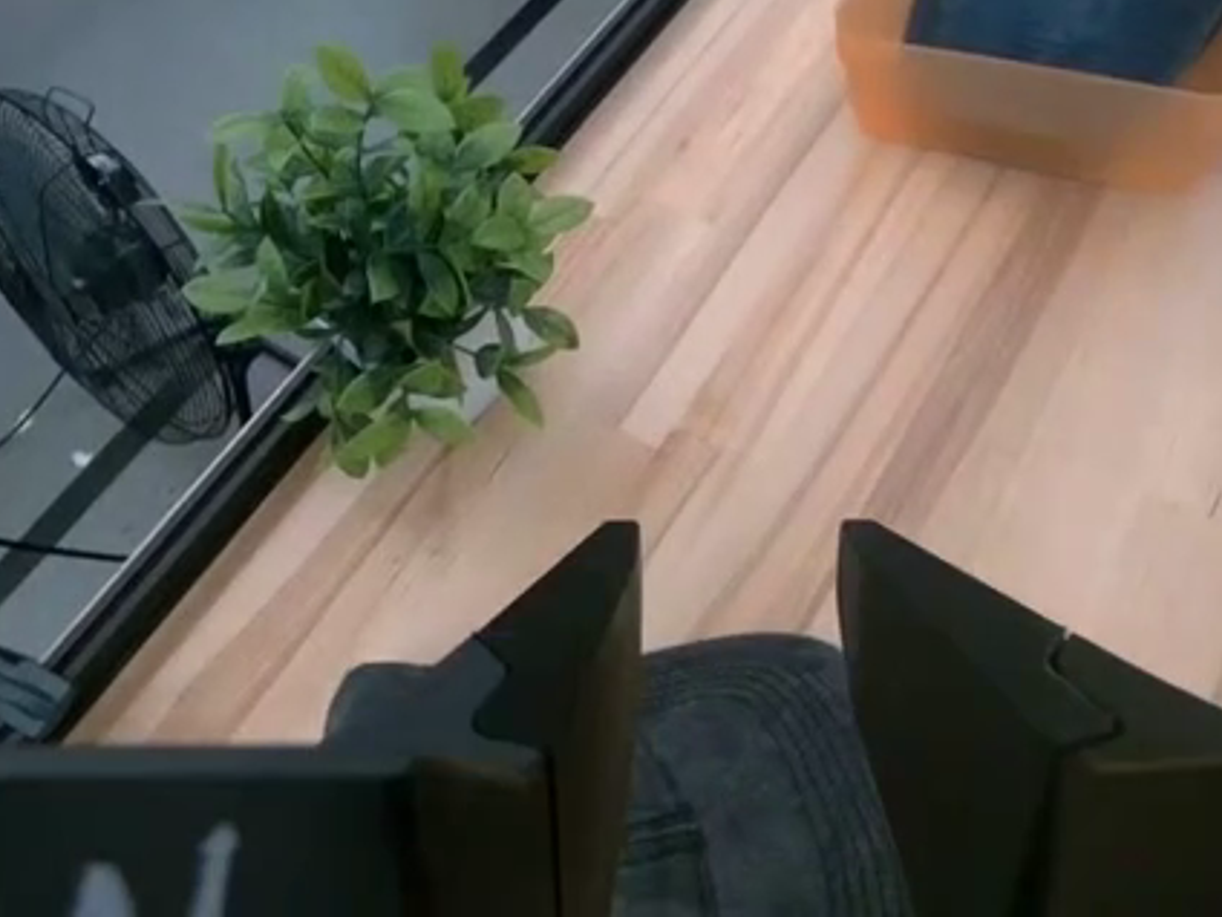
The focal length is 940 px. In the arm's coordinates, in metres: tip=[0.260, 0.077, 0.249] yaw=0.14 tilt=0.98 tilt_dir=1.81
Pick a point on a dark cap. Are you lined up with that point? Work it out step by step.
Dark cap: pixel (724, 756)
Going straight down, the gripper lands at: (803, 880)
Gap right in the picture ≈ -0.023 m
Gap up in the picture ≈ 0.038 m
Picture right, in the arm's axes = (cos(yaw), sin(yaw)) = (cos(0.14), sin(0.14)) = (0.990, 0.140)
Picture up, in the arm's axes = (-sin(yaw), cos(yaw)) = (-0.140, 0.990)
Move = gap right × picture right + gap up × picture up = -0.023 × (0.990, 0.140) + 0.038 × (-0.140, 0.990) = (-0.028, 0.034) m
New position = tip + move = (0.260, 0.077) + (-0.028, 0.034) = (0.232, 0.111) m
Length of the move = √((-0.028)² + 0.034²) = 0.044 m
Lined up (within 0.02 m)? 0.044 ≥ 0.02, so no
